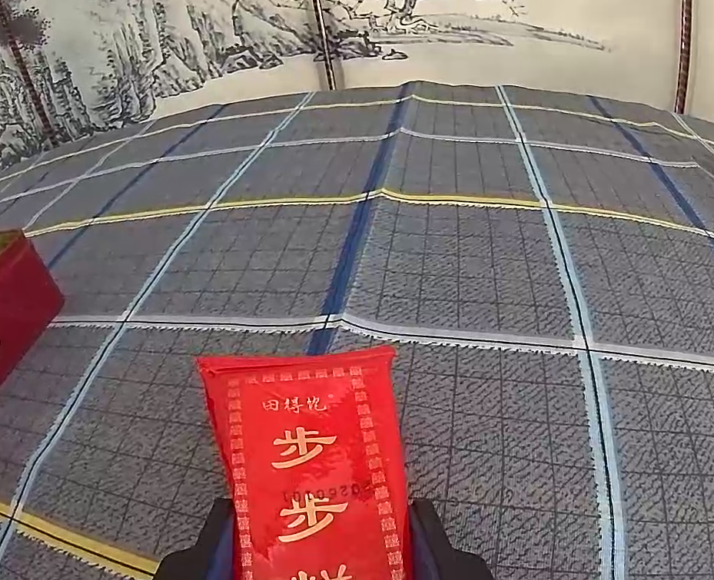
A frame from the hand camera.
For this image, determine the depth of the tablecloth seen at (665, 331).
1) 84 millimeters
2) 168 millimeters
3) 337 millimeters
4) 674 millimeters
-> 2) 168 millimeters
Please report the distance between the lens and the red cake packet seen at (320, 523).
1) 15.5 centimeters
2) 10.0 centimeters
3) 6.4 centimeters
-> 2) 10.0 centimeters
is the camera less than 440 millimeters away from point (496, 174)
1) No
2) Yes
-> 2) Yes
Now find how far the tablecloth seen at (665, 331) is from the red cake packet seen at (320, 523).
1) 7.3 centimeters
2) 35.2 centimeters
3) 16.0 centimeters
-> 3) 16.0 centimeters
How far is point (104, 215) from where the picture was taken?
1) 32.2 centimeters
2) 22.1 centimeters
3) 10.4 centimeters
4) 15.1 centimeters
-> 1) 32.2 centimeters
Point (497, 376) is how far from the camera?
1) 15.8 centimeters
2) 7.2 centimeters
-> 1) 15.8 centimeters
